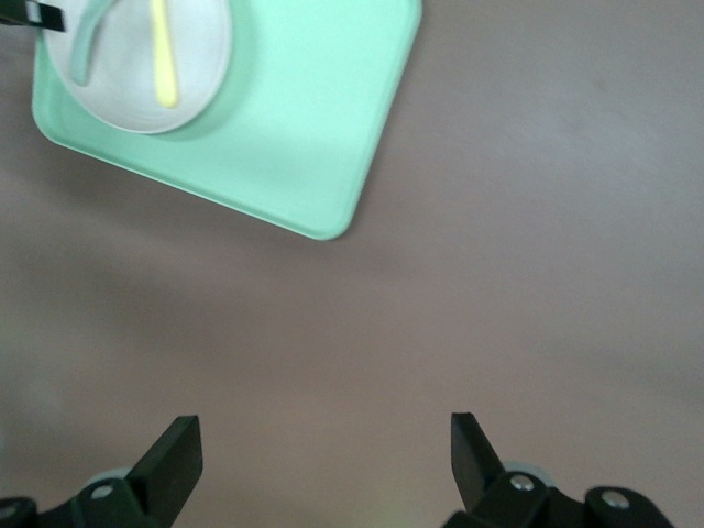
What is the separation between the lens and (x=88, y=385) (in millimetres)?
589

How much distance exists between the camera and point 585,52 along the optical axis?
381 mm

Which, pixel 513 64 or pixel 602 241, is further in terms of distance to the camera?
pixel 602 241

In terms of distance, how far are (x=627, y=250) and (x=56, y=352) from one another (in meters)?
0.72

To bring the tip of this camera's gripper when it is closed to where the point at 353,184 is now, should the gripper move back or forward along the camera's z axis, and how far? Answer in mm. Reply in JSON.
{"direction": "forward", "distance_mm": 284}

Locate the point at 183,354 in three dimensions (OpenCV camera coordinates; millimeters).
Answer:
(-222, 115, 547)

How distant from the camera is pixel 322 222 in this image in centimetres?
46.6

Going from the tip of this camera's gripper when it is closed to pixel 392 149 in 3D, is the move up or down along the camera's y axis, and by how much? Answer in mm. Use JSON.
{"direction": "up", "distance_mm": 178}

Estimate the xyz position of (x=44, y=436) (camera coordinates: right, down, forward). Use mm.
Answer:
(-465, 255, 631)

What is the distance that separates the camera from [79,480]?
643 millimetres

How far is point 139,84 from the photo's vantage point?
45.5cm

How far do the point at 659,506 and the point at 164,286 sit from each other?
0.65m

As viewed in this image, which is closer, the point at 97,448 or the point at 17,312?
the point at 17,312

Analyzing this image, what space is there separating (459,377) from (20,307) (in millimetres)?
584

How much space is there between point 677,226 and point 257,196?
426 mm

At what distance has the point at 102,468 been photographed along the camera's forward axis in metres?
0.63

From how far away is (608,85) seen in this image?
0.39 m

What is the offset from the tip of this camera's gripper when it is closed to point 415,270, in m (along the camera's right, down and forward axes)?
(0.077, -0.055, 0.301)

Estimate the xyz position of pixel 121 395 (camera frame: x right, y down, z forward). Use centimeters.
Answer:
(-32.3, 18.0, 58.5)

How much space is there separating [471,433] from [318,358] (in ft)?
1.31

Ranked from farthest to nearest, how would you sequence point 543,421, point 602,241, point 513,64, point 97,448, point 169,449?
point 97,448
point 543,421
point 602,241
point 513,64
point 169,449

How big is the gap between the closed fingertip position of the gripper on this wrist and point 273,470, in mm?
478

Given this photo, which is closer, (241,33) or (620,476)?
(241,33)

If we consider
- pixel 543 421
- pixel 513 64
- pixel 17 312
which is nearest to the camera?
pixel 513 64

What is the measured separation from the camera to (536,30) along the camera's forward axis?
0.38 m

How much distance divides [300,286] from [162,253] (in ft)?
0.57

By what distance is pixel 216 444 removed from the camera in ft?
1.91
